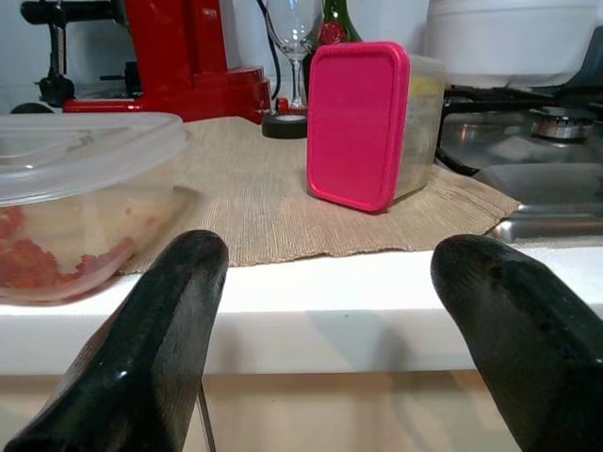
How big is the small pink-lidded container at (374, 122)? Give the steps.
True span ≈ 9.2 cm
Opposite edges: (369, 211), (379, 43)
Span in pixels = √((379 - 369)² + (211 - 43)²) = 168 px
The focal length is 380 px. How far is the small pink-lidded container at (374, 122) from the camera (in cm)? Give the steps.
Distance from the camera = focal length × true span / span in pixels = 380 × 9.2 / 168 = 20.8 cm
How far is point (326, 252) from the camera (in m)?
0.19
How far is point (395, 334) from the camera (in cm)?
15.9
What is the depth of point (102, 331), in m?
0.06
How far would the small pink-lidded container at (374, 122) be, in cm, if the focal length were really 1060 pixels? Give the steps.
Distance from the camera = focal length × true span / span in pixels = 1060 × 9.2 / 168 = 58.0 cm
